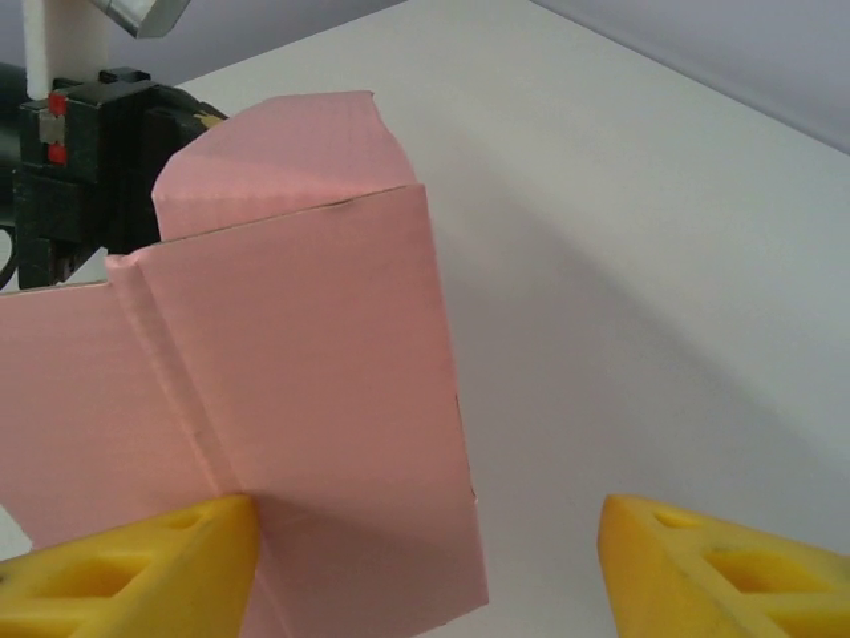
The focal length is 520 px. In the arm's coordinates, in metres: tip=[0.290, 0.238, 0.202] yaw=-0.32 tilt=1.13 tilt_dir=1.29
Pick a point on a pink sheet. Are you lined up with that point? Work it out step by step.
Pink sheet: pixel (260, 355)
Spot straight below the gripper: (439, 539)
Error right in the image: about -0.024 m
Error up in the image: about 0.016 m
Image right, in the arm's axes = (cos(yaw), sin(yaw)) = (cos(-0.32), sin(-0.32)) = (0.949, -0.315)
Image up, in the arm's axes = (-sin(yaw), cos(yaw)) = (0.315, 0.949)
Move = error right * image right + error up * image up = -0.024 * (0.949, -0.315) + 0.016 * (0.315, 0.949) = (-0.018, 0.023) m
Target = tip + move = (0.290, 0.238) + (-0.018, 0.023) = (0.272, 0.261) m
Distance to move = sqrt((-0.018)^2 + 0.023^2) = 0.029 m
Lined up (within 0.02 m)? 0.029 >= 0.02, so no
